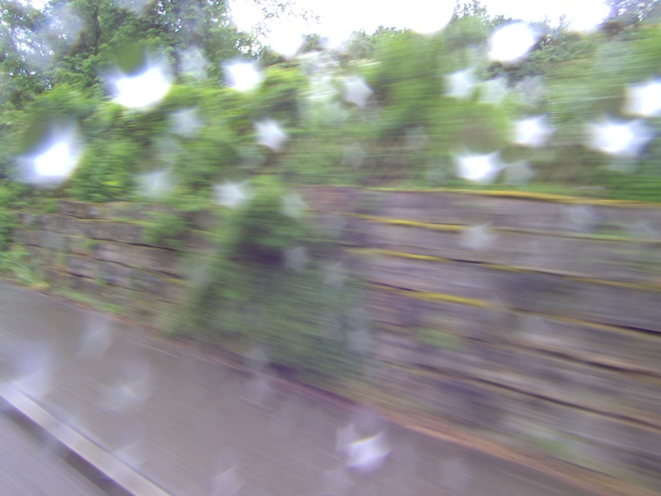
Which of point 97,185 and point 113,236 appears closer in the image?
point 113,236

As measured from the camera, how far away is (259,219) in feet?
15.8

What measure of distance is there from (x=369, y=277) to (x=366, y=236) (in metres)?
0.49

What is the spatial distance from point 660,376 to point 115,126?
10870mm

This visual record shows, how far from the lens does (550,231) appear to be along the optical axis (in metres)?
3.88

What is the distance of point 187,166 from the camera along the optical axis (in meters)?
7.30

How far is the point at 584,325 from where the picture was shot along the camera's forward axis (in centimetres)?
349

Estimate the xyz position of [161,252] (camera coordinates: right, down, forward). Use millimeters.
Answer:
(-2618, 73, 6828)

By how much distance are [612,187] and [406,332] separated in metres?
2.40

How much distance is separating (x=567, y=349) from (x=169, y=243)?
5.36 metres

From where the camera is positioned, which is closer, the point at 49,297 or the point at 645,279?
the point at 645,279

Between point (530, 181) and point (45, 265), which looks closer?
point (530, 181)

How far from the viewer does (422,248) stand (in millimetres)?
4438

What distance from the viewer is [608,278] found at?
352 centimetres

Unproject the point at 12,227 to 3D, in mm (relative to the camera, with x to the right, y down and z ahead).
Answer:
(-7348, -447, 10320)

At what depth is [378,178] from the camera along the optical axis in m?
5.59

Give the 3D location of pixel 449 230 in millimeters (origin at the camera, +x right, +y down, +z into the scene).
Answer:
(1207, -169, 4308)

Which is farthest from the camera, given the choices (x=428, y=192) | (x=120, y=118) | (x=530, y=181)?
(x=120, y=118)

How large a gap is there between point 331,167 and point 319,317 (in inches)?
91.5

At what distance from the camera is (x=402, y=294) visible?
14.8 ft

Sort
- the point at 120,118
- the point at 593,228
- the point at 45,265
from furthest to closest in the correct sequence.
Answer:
the point at 120,118 → the point at 45,265 → the point at 593,228

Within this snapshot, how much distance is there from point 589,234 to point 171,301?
5.35 m

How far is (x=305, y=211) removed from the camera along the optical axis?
192 inches
